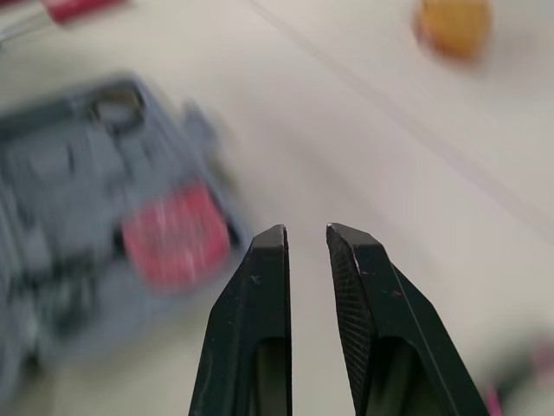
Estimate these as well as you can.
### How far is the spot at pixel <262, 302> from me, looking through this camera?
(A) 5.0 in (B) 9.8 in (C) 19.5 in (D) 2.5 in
(D)

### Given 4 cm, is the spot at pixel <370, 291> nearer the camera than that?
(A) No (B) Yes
(A)

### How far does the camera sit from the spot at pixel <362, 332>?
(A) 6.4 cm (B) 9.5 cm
(A)

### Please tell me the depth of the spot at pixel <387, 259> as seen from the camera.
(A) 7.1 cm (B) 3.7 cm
(A)

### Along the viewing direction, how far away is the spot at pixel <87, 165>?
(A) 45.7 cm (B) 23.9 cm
(B)

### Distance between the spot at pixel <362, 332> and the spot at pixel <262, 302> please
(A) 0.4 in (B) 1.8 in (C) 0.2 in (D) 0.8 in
(D)

